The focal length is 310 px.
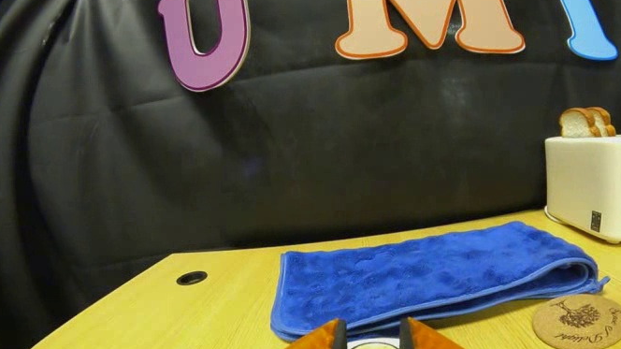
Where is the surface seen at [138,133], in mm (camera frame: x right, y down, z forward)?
(-360, -100, 542)

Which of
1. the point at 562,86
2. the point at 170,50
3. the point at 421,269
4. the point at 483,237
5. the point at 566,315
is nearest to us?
the point at 566,315

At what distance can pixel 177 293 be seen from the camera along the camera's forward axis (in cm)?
37.5

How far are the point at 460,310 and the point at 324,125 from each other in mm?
368

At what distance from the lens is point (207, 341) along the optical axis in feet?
0.79

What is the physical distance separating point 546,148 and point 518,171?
0.241 feet

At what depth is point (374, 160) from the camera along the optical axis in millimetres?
482

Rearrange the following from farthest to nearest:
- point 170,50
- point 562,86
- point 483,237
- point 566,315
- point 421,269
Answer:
point 170,50 > point 562,86 > point 483,237 > point 421,269 > point 566,315

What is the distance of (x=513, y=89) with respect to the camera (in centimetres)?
40.8

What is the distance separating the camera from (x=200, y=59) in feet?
1.59

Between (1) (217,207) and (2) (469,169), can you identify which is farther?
(1) (217,207)

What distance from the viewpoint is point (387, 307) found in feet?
0.72

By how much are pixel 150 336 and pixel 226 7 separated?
0.53 meters

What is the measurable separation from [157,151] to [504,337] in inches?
24.64

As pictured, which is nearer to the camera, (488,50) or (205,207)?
(488,50)

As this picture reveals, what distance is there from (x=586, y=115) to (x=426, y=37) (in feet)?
0.94

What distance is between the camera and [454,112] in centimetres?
43.7

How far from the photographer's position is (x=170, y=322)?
0.29 metres

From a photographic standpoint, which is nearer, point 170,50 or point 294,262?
point 294,262

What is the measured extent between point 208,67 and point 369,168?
35.2cm

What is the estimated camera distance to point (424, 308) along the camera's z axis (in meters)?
0.20

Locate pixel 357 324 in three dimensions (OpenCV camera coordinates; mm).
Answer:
(32, 135, 208)

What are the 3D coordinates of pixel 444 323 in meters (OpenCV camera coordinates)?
(0.112, 0.149, 0.213)
